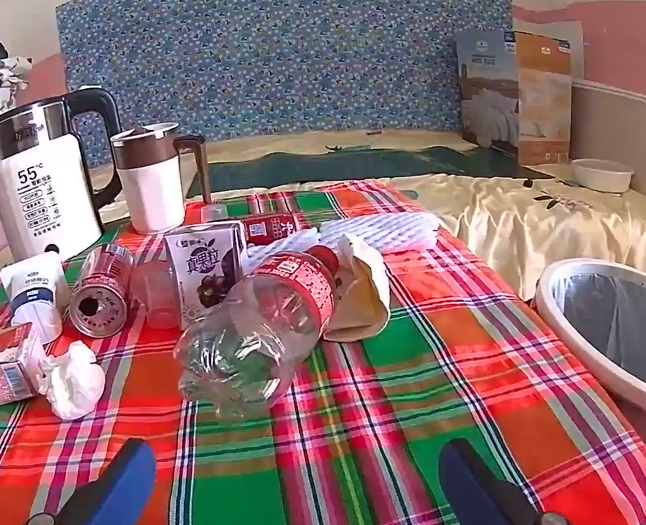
* **spatial distance the spot at pixel 147,173 to the spot at pixel 162,304 (inches):** 9
* **proximity winner the spot at pixel 147,173 vs the spot at pixel 231,430:** spot at pixel 231,430
* **deeper object, the spot at pixel 296,97 vs the spot at pixel 162,304:** spot at pixel 296,97
* **the spot at pixel 17,137 observed depth (inches):** 14
